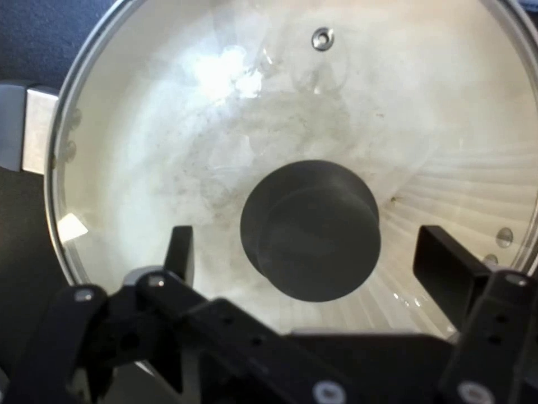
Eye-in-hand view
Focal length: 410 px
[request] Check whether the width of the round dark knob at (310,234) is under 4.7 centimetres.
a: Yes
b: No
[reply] b
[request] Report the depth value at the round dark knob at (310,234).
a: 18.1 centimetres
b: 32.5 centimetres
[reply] a
